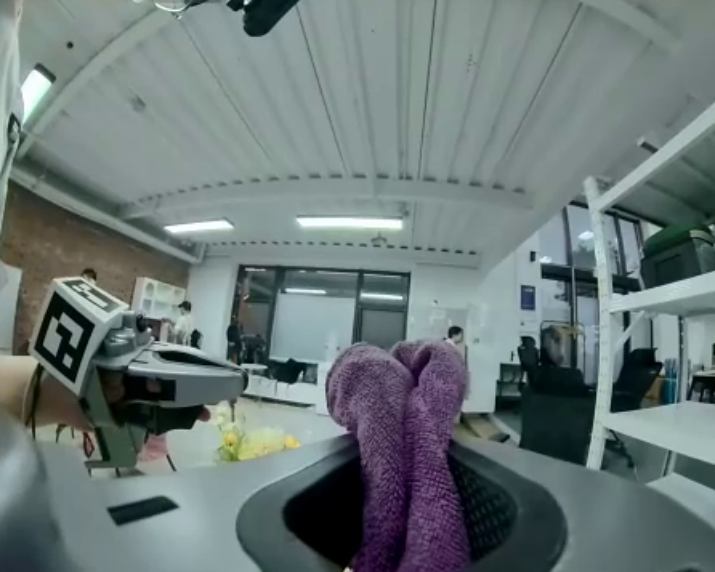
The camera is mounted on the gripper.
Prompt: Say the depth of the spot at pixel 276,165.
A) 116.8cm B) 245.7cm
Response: B

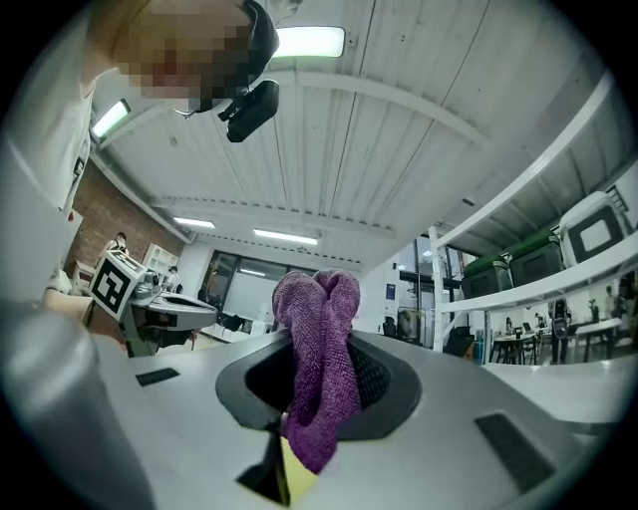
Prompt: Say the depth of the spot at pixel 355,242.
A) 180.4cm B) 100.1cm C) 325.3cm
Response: C

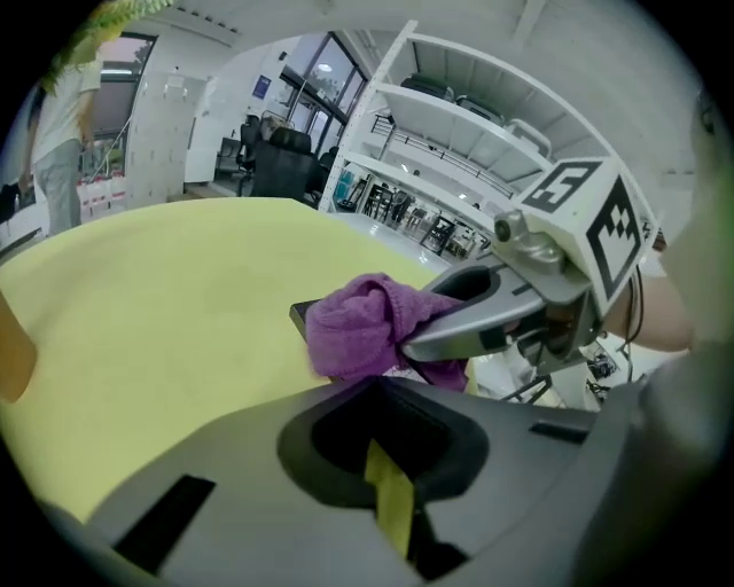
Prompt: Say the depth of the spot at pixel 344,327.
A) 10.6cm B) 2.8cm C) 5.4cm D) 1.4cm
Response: A

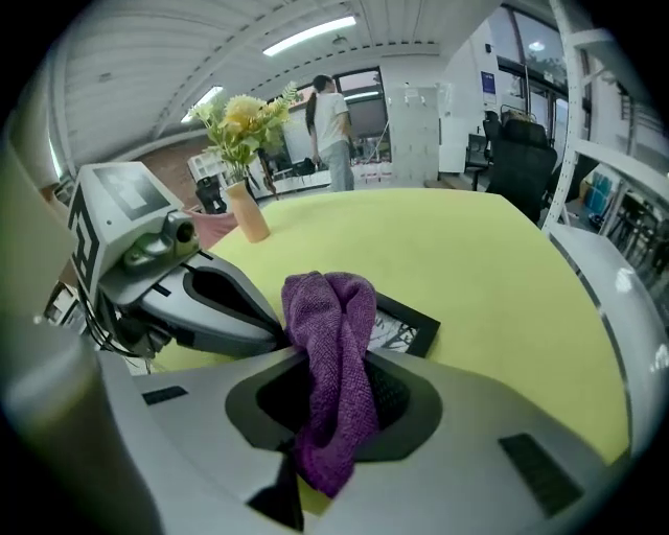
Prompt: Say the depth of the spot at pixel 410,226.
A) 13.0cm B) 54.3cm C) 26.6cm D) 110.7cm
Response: C

